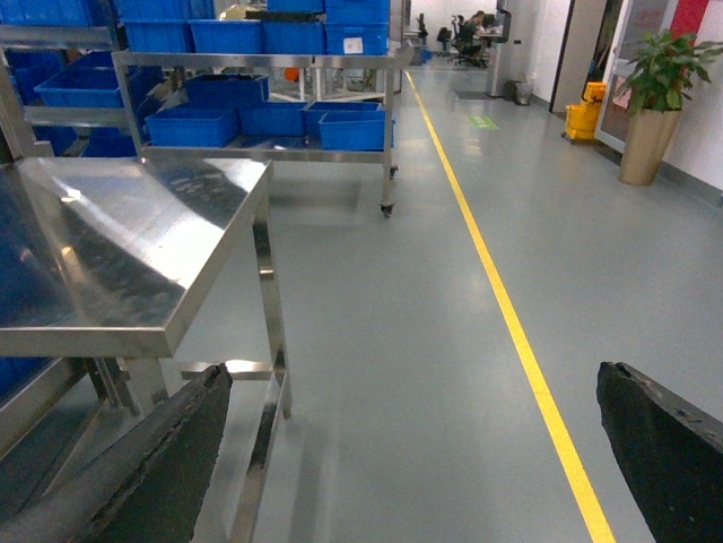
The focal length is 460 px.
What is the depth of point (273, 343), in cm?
123.3
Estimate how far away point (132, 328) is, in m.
0.470
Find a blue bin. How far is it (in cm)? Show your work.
Location: (215, 36)
Opposite edges: (193, 37), (261, 37)
Size in the image = 261 − 193 = 68 px
Actual size ≈ 35.3 cm
Depth = focal length × actual size / size in the image = 460 × 35.3 / 68 = 238.8 cm
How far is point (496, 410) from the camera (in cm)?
141.8
